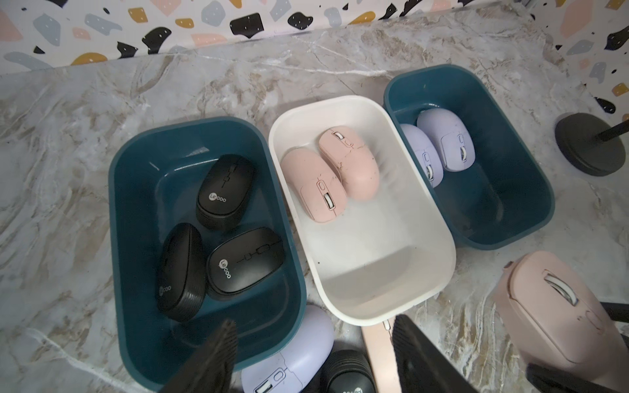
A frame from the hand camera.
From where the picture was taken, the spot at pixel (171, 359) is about 21.5cm away.
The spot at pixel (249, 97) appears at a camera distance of 34.9cm.
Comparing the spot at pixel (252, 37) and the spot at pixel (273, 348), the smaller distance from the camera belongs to the spot at pixel (273, 348).
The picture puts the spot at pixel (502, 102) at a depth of 40.8cm.
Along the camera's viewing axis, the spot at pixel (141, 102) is 32.5cm out.
